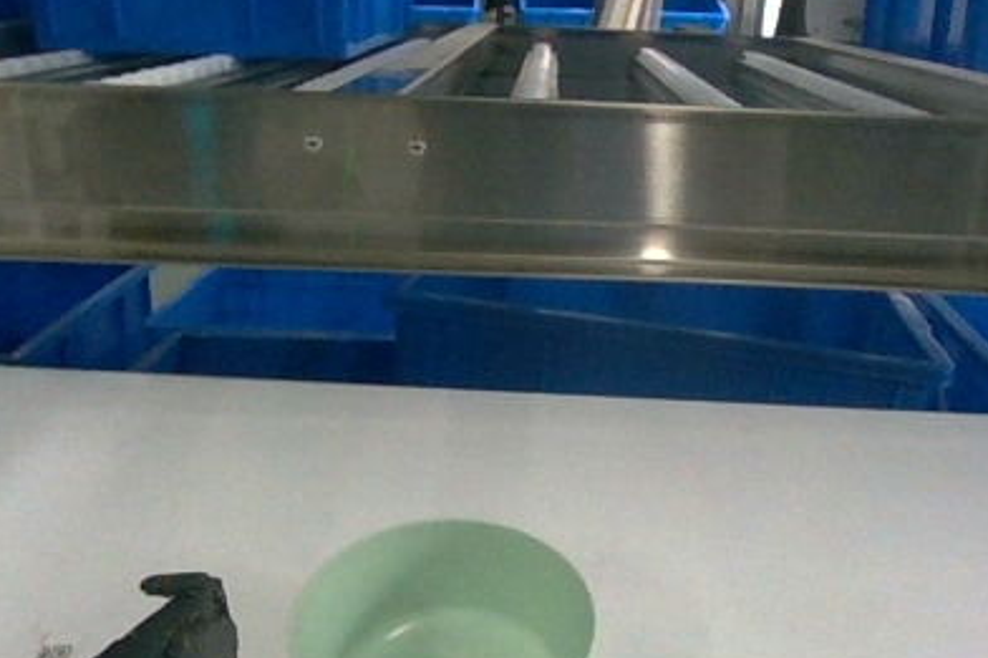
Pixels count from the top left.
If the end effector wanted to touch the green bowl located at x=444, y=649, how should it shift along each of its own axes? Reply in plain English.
The fingertips will meet the green bowl located at x=444, y=649 after a gripper-frame move of 6.3 cm left, 24.4 cm down and 24.4 cm forward.
